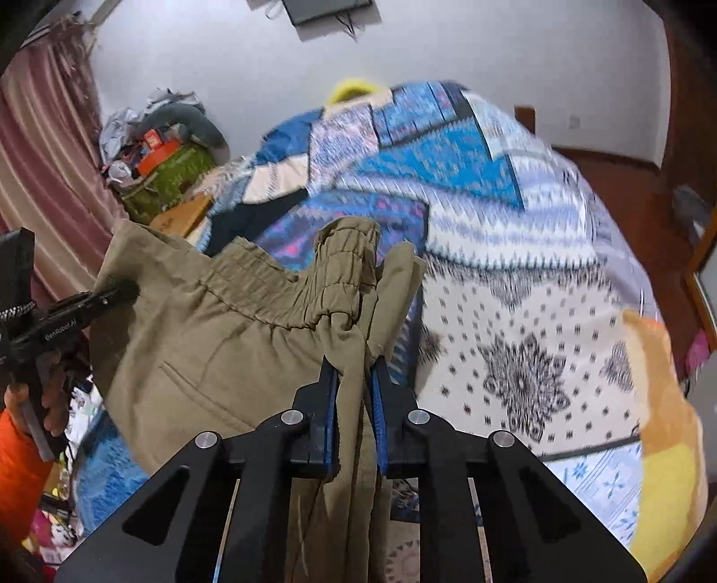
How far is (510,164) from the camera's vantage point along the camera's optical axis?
1.150 ft

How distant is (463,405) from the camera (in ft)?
0.546

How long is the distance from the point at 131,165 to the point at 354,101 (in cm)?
160.2

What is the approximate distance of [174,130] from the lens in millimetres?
1156

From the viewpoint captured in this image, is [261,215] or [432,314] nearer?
[432,314]

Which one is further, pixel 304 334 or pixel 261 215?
pixel 261 215

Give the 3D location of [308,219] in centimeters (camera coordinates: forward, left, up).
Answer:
(31.5, 5.0, 9.2)

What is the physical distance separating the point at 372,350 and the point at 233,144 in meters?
1.838

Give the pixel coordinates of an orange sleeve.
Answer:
(19, 447)

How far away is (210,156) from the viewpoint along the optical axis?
1.479m

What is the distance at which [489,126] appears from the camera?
1.322ft

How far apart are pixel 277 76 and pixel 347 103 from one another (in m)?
0.876

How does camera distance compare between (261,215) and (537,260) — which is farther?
(261,215)

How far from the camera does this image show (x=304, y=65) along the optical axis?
1045mm

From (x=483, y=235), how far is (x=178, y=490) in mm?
362

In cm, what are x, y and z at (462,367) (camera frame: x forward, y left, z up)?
(19.2, -8.3, -5.3)

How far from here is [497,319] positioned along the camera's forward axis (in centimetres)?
26.0

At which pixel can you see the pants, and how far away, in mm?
[214, 332], 172 mm

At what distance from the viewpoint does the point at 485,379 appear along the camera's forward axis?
191 millimetres
